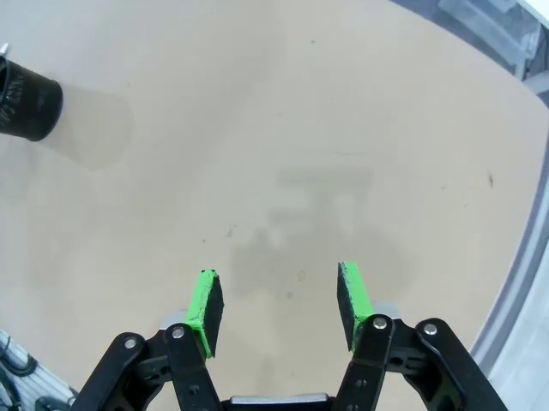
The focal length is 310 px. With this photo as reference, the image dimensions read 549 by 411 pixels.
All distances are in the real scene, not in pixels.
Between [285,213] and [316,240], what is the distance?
35mm

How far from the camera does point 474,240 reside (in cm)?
24.7

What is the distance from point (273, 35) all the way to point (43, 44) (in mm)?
300

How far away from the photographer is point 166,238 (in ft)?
0.902

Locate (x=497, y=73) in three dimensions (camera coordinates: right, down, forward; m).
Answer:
(0.244, -0.152, 0.245)

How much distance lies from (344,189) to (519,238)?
0.192 meters

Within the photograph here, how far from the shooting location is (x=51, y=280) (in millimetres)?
282

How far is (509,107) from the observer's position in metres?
0.246

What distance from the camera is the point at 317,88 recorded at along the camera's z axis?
26.6cm

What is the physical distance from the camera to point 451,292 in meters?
0.246

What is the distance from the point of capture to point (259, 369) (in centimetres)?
27.0

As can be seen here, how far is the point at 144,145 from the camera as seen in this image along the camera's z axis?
27.4 centimetres

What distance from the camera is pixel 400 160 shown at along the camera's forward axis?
255 millimetres

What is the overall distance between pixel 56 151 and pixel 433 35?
0.419 meters

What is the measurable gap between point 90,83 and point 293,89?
8.45 inches

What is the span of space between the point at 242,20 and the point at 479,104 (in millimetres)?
251

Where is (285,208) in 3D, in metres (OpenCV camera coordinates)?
(0.013, -0.006, 0.270)

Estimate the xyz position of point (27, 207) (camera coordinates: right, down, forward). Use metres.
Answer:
(-0.283, -0.009, 0.287)
